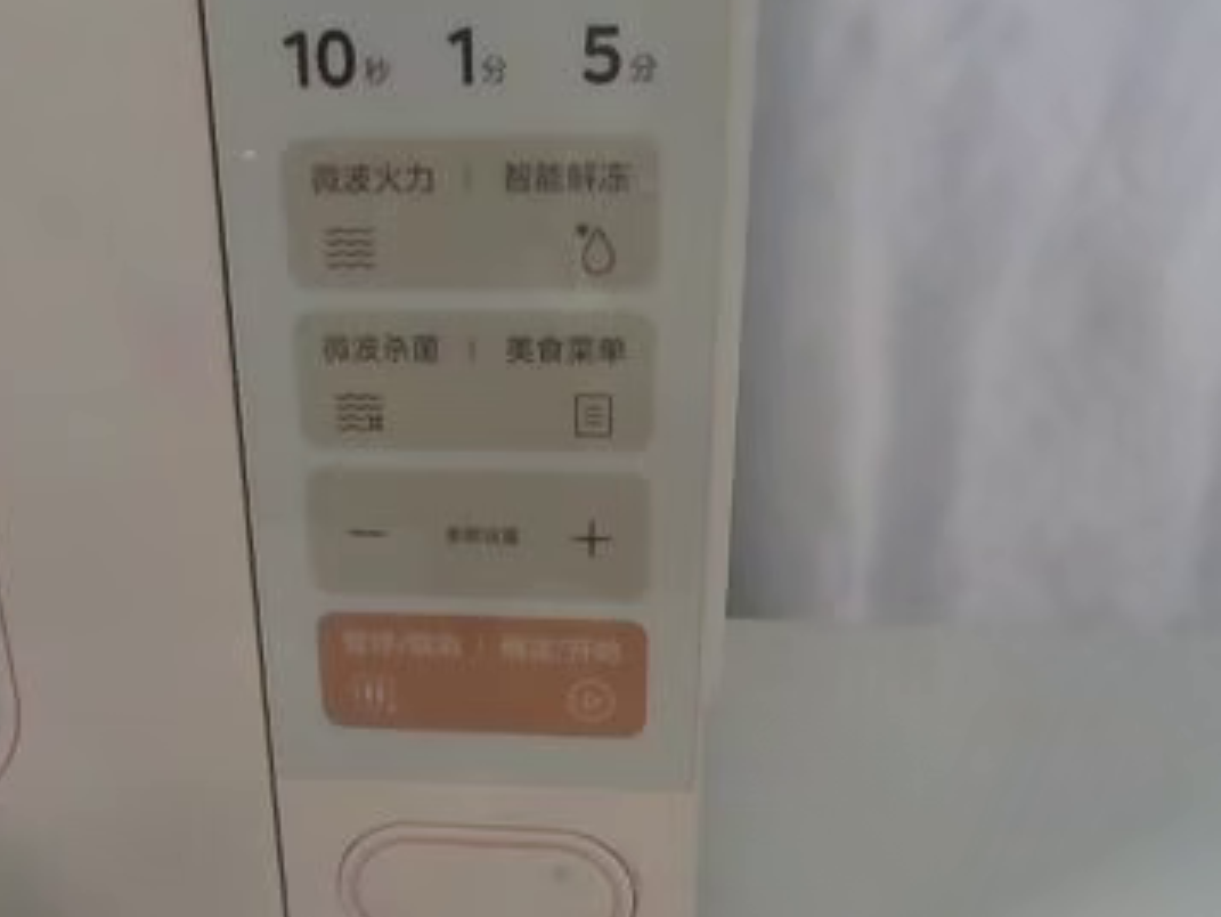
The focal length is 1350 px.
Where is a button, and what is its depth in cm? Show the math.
Position in the image: (425, 884)
Edge pixels: (342, 883), (633, 898)
Size in pixels = √((633 − 342)² + (898 − 883)²) = 291 px
Actual size ≈ 5.6 cm
Distance = focal length × actual size / size in pixels = 1350 × 5.6 / 291 = 26.0 cm
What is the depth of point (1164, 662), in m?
0.446
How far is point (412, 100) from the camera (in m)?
0.203
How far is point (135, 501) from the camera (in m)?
0.236
